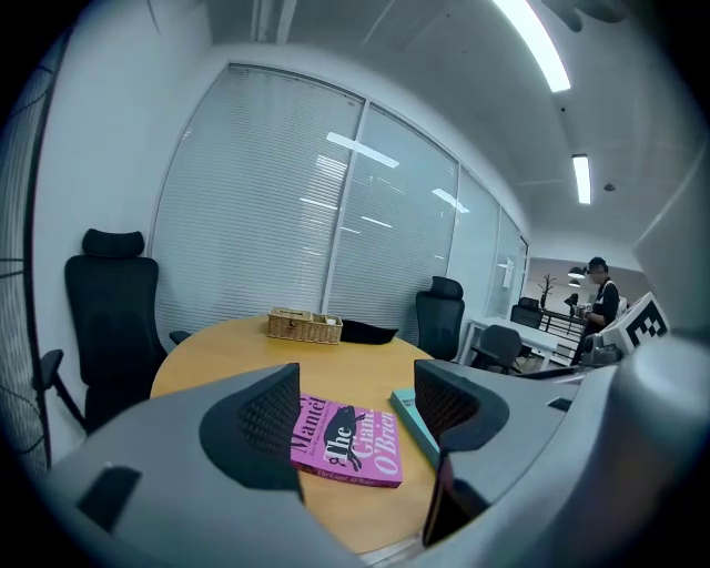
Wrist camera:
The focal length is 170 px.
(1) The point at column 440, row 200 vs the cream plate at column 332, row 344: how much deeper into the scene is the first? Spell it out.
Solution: Not visible.
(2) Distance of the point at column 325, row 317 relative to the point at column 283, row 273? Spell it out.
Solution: Thirty-six centimetres.
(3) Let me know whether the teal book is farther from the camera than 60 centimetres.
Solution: No.
